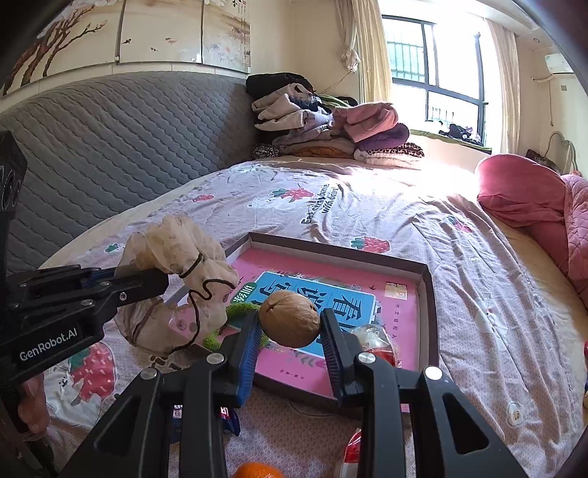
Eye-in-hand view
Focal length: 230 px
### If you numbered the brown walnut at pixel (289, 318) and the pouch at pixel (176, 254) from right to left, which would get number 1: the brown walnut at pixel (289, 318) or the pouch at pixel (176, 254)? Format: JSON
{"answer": "the brown walnut"}

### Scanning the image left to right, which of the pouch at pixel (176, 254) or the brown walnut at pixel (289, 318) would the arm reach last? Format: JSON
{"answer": "the brown walnut"}

